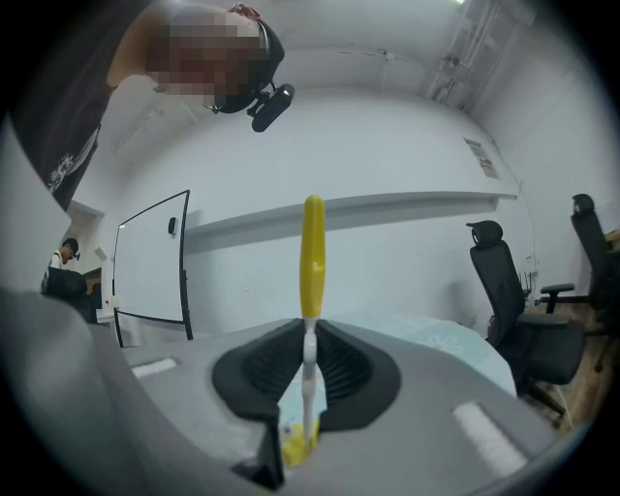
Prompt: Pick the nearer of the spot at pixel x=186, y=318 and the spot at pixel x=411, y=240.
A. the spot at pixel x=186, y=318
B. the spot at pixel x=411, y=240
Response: A.

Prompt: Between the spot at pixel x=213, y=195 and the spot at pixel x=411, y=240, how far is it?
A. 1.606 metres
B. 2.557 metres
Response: A.

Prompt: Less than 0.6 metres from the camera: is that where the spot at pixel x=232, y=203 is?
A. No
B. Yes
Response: A.

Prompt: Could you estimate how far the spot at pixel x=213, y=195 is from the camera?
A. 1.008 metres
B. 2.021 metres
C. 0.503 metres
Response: A.

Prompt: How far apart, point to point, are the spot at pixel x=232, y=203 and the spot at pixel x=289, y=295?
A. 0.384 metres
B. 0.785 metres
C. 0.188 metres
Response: B.

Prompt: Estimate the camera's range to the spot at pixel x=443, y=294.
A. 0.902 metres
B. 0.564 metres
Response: A.

